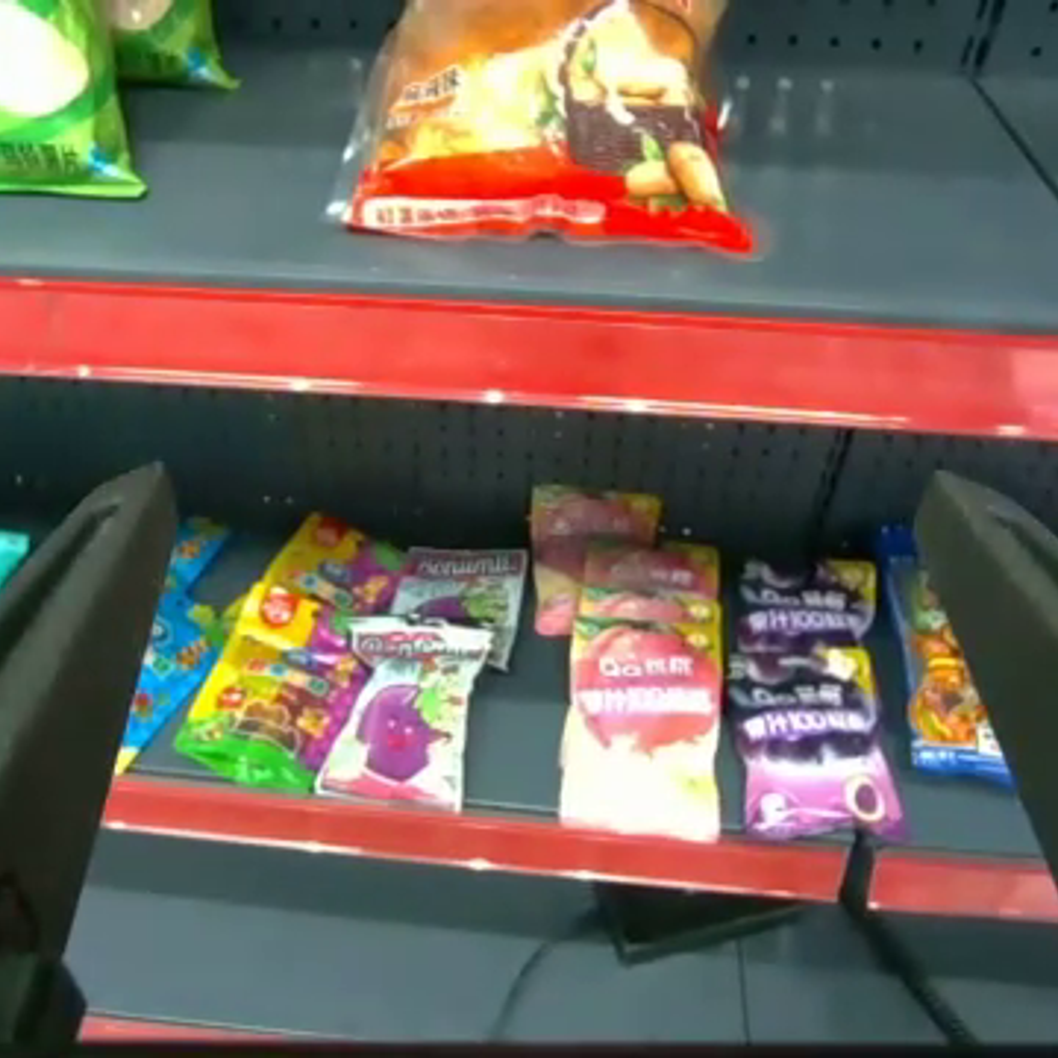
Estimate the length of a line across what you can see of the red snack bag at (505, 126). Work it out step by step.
Physical size ≈ 15.7 cm
Edges: (360, 126), (715, 126)
Size in the image = 715 − 360 = 355 px
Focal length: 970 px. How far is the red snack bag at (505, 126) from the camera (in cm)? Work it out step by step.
Depth = focal length × physical size / size in the image = 970 × 15.7 / 355 = 42.9 cm
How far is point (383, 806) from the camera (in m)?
0.672
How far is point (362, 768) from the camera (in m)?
0.681
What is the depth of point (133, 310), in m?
0.397
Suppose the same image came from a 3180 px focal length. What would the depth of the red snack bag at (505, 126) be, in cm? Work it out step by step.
Depth = focal length × physical size / size in the image = 3180 × 15.7 / 355 = 140.6 cm
